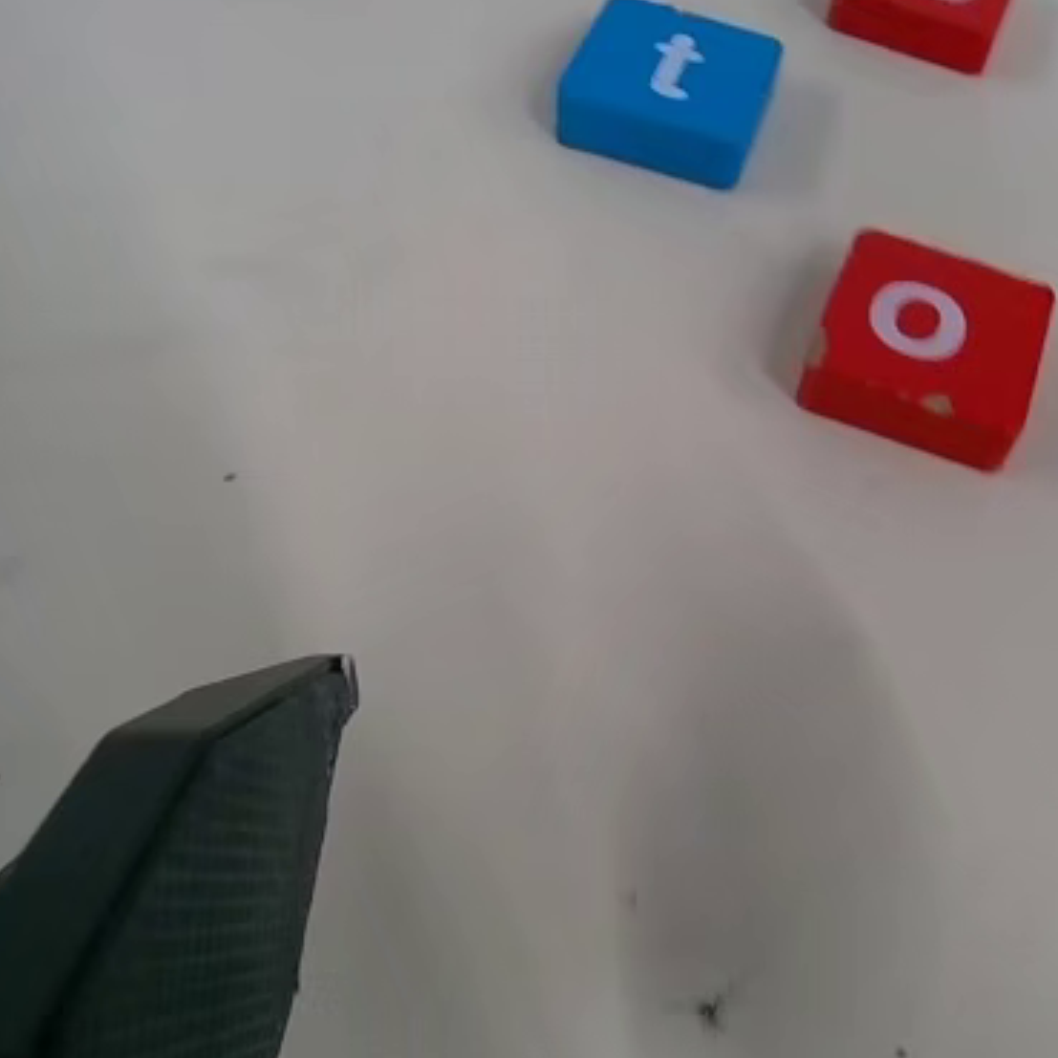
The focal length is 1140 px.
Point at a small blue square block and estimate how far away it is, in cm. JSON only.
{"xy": [663, 87], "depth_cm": 18.5}
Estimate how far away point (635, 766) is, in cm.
14.1
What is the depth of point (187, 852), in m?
0.070
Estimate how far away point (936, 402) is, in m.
0.162
